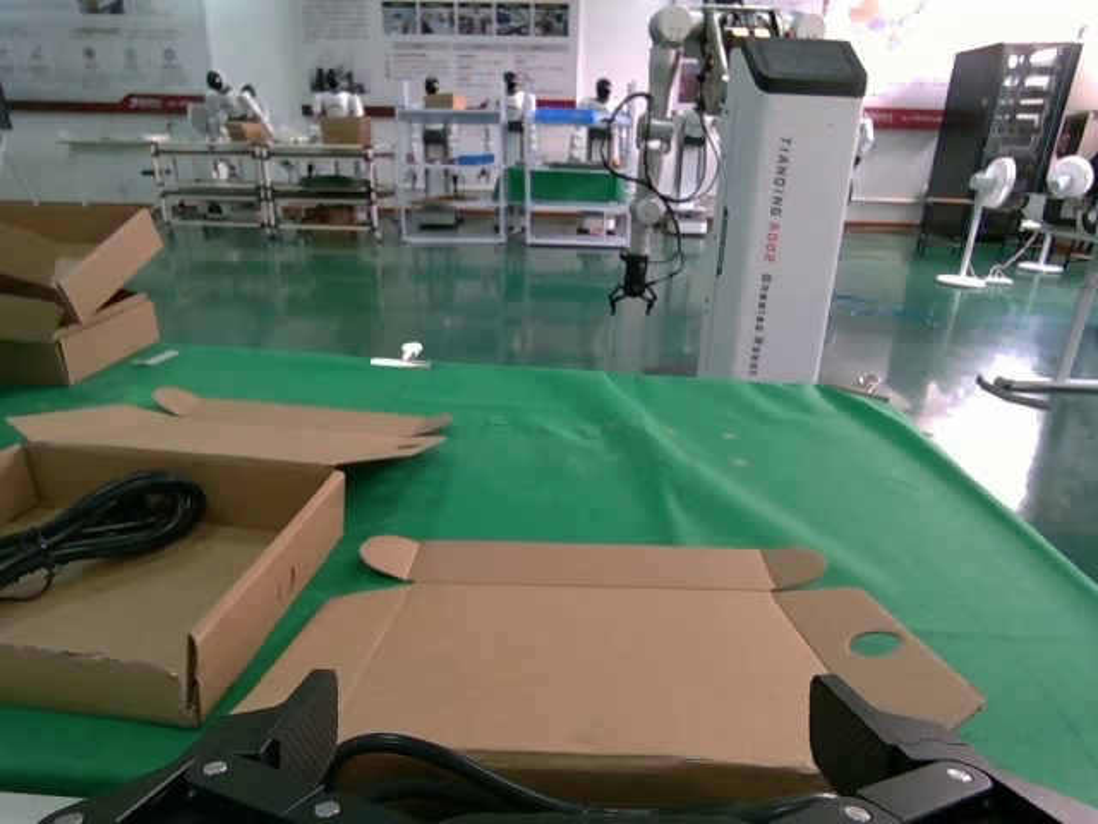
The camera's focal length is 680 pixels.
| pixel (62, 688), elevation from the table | 0.8 in |
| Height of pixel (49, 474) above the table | 1.2 in |
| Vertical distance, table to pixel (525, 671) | 0.8 in |
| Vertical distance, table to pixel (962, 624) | 0.0 in |
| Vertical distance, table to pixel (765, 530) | 0.0 in |
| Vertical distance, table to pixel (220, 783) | 6.7 in |
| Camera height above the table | 10.1 in |
